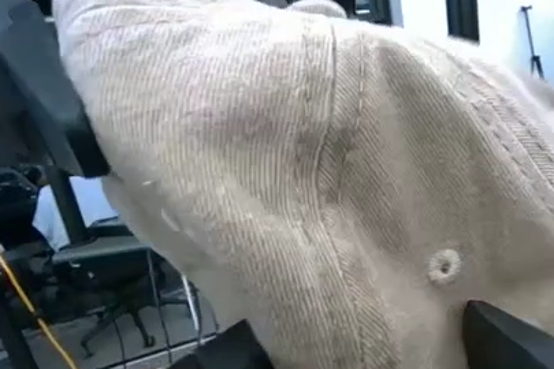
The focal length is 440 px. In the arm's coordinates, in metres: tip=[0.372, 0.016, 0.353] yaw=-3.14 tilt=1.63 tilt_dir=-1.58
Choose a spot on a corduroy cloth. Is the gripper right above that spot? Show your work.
Corduroy cloth: pixel (350, 237)
Spot straight below the gripper: (381, 318)
Offset right in the picture ≈ -0.003 m
Offset up in the picture ≈ -0.014 m (as if seen from straight overhead; perspective puts the point's pixel above the landing spot)
Picture right, in the arm's axes = (cos(yaw), sin(yaw)) = (cos(-3.14), sin(-3.14)) = (-1.000, -0.002)
Picture up, in the arm's axes = (-sin(yaw), cos(yaw)) = (0.002, -1.000)
Move = offset right · picture right + offset up · picture up = -0.003 · (-1.000, -0.002) + (-0.014) · (0.002, -1.000) = (0.003, 0.014) m
New position = tip + move = (0.372, 0.016) + (0.003, 0.014) = (0.375, 0.030) m
Length of the move = √(0.003² + 0.014²) = 0.014 m
Lined up (within 0.02 m)? 0.014 < 0.02, so yes
